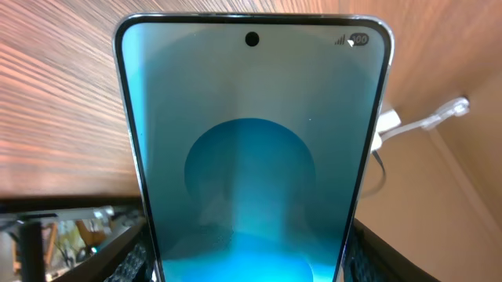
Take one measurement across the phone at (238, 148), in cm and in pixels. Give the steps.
True span: about 6.9 cm
Edges: (132, 148), (369, 148)
Span in the image = 369 - 132 = 237 px
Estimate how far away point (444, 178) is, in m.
0.831
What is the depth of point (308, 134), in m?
0.072
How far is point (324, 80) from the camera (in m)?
0.067
